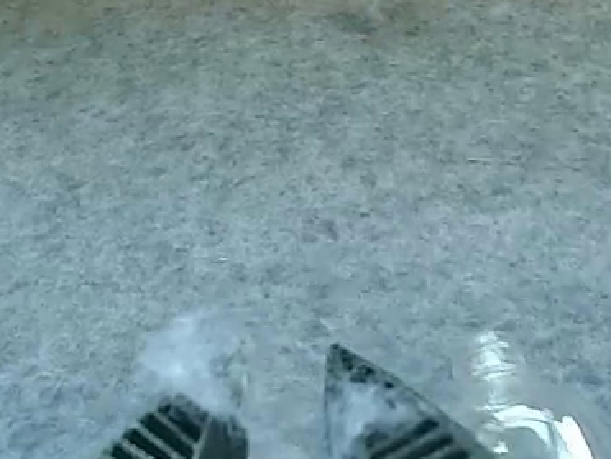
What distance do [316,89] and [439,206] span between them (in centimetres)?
8.3

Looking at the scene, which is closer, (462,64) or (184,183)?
(184,183)

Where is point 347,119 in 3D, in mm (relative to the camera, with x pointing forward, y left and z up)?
(297, -17, 44)

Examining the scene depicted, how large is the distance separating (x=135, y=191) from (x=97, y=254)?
0.104ft

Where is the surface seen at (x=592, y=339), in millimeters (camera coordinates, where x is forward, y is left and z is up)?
(220, -84, -32)

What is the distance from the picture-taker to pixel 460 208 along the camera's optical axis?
260 millimetres

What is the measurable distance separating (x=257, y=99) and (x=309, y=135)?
3.3 centimetres

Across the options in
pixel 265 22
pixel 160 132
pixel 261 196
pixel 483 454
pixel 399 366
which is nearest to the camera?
pixel 483 454

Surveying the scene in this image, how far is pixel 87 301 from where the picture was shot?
247 mm

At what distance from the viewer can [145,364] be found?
228 mm

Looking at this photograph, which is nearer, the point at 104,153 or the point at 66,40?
the point at 104,153

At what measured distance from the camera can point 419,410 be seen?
11.1 centimetres

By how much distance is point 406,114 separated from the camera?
11.64 inches

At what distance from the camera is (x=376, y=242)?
0.828 ft

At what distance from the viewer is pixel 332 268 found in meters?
0.246

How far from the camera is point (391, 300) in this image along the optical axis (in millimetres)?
236

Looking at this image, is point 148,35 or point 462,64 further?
point 148,35

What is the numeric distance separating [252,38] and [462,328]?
0.587 ft

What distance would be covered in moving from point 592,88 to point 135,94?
0.612 feet

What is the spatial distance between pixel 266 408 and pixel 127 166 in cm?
12.3

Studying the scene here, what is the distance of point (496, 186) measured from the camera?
0.868 feet

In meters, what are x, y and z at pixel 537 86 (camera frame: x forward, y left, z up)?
(0.299, -0.091, 0.056)

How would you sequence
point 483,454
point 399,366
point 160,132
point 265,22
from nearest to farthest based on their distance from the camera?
point 483,454 < point 399,366 < point 160,132 < point 265,22
